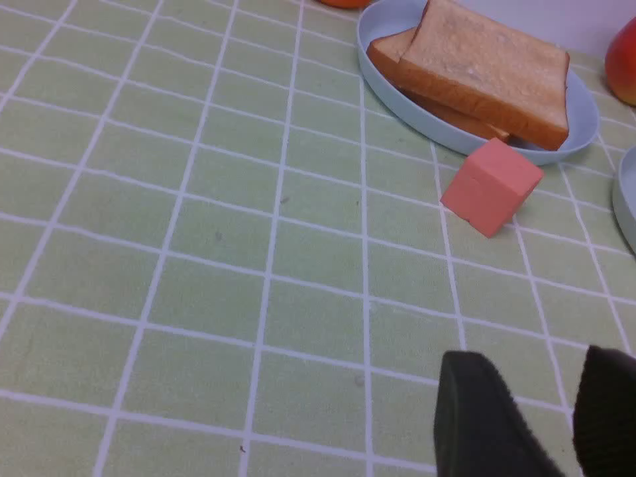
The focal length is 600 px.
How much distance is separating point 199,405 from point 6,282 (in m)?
0.09

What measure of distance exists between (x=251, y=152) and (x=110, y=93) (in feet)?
0.28

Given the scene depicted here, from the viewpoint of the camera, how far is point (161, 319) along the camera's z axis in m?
0.25

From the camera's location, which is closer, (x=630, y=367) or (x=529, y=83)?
(x=630, y=367)

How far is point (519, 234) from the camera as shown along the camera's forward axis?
373 mm

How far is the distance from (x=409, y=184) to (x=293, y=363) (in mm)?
160

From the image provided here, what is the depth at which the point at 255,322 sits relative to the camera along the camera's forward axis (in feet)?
0.86

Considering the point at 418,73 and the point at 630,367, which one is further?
the point at 418,73

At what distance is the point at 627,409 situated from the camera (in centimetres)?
9.9

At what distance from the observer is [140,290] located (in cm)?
25.4

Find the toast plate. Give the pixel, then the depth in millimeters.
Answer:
(585, 119), 457 millimeters

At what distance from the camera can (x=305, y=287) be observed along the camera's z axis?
28.6 cm

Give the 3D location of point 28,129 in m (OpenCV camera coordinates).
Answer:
(-0.146, -0.055, 0.301)

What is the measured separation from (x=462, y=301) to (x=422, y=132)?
0.14 meters

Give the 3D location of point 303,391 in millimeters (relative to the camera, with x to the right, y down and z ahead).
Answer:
(-6, 63, 246)

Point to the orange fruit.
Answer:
(344,2)

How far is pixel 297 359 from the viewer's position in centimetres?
25.6

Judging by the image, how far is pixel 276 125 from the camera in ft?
1.22

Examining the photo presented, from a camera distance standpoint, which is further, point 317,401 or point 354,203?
point 354,203
